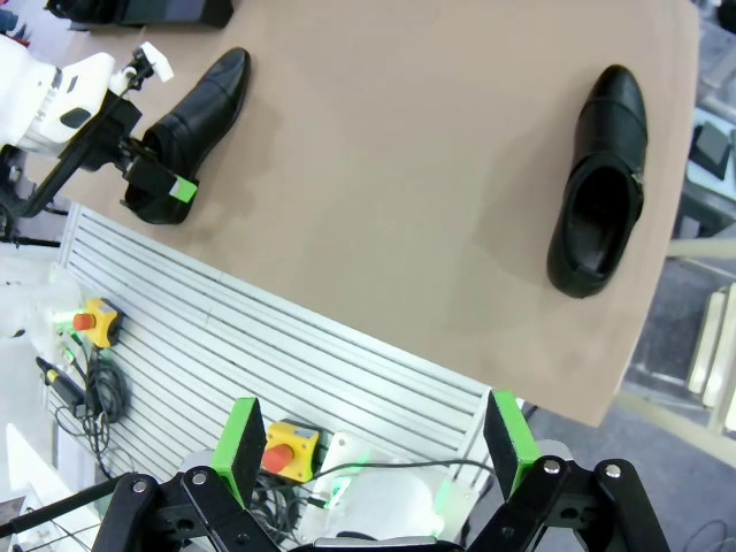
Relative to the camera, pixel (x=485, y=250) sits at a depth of 44.7 centimeters.
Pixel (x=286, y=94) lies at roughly 51.6 centimeters from the camera.
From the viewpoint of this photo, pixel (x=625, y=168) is 32.0 centimeters away.
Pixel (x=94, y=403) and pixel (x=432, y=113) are 87.8 centimeters apart.
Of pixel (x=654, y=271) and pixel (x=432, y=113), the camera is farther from pixel (x=432, y=113).
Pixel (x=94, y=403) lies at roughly 76.4 centimeters from the camera.
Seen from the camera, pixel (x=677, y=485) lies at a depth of 109.3 centimeters.
